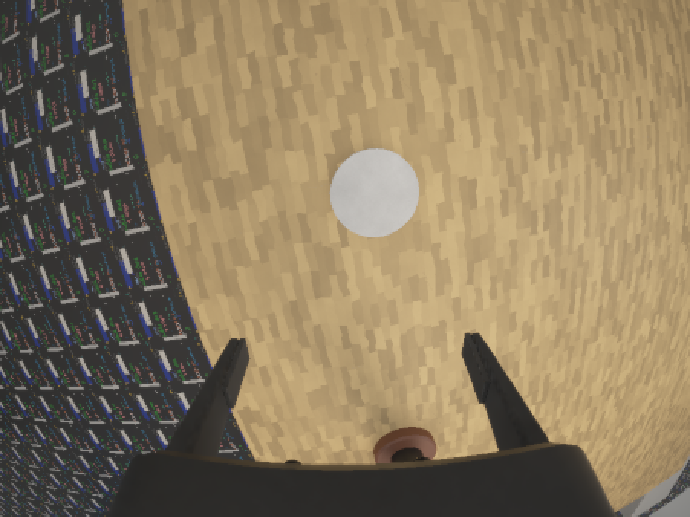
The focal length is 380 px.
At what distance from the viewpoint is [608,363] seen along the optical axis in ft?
1.651

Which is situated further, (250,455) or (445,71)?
(250,455)

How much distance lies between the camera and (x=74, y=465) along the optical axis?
5.080 ft

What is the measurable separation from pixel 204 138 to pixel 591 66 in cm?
44.2

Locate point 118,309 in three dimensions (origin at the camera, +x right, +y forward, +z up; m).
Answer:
(-0.842, 1.240, -0.205)

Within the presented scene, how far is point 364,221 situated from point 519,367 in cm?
30.8

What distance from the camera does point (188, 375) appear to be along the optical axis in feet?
4.462

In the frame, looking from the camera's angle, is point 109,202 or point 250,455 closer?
point 109,202

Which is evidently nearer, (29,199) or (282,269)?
(282,269)

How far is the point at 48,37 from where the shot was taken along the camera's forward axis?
870mm

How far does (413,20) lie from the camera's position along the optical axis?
1.035 feet

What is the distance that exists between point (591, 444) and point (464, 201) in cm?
59.9

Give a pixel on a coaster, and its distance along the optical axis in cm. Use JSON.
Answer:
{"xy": [374, 193], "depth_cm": 37.0}

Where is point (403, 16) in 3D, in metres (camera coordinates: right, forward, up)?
(0.056, 0.313, 0.234)

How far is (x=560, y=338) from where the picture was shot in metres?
0.468

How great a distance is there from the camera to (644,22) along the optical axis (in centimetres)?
32.0

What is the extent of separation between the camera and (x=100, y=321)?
1252 mm

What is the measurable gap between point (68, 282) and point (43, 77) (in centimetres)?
76.1
